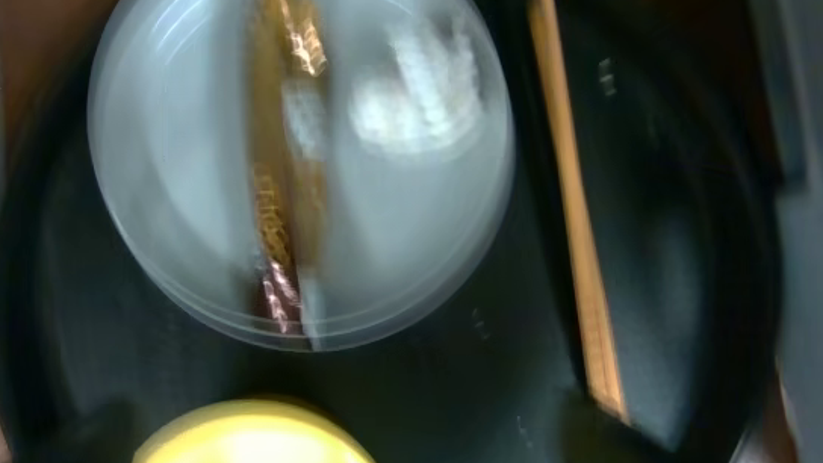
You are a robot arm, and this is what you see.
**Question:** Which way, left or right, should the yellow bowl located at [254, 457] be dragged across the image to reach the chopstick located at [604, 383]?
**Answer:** right

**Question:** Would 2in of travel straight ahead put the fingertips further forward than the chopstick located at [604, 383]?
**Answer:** no

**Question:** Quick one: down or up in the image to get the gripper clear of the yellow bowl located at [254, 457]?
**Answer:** up

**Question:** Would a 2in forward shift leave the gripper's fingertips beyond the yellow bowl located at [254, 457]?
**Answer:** no

